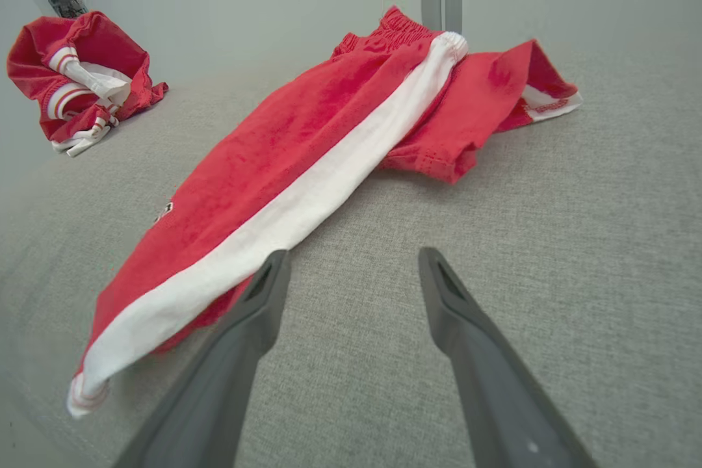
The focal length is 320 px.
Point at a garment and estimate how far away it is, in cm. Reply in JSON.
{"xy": [78, 64], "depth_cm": 38.0}
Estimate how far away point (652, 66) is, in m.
0.228
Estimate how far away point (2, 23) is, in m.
0.646
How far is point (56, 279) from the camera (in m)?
0.247
